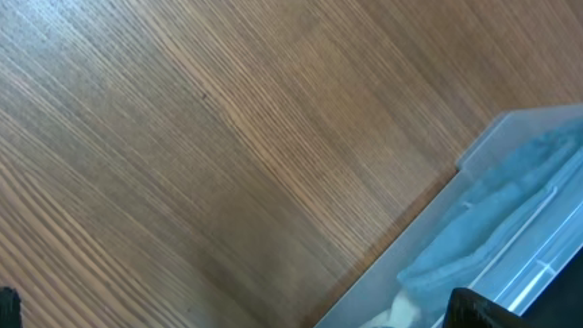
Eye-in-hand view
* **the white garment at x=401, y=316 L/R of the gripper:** Right.
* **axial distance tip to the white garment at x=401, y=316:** 14 cm.
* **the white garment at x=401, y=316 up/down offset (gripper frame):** Down: 14 cm.
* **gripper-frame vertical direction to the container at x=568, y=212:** Down.
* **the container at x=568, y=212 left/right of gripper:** Right.
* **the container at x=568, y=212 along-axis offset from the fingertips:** 12 cm.
